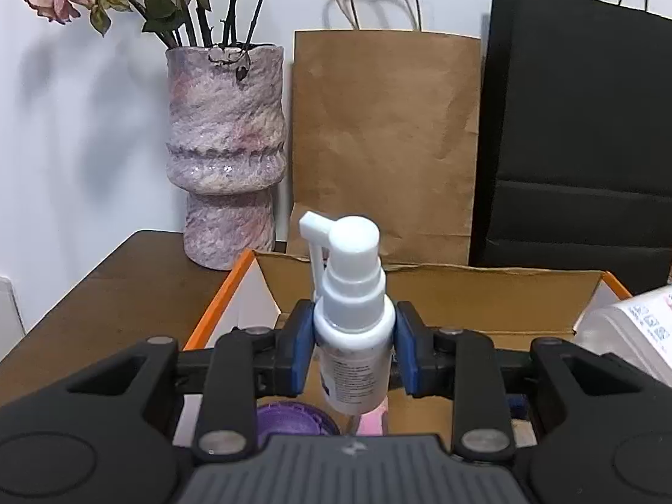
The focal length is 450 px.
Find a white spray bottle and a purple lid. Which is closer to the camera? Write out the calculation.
White spray bottle: at (353, 329), depth ≈ 12.5 cm
Purple lid: at (292, 420), depth ≈ 25.6 cm
Comparison: 12.5 < 25.6
Closer to the camera: white spray bottle
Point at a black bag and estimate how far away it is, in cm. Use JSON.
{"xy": [594, 124], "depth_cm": 40.8}
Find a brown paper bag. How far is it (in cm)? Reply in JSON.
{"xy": [386, 149], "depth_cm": 47.1}
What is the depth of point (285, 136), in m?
0.481
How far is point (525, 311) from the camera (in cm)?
38.4
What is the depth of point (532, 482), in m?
0.049
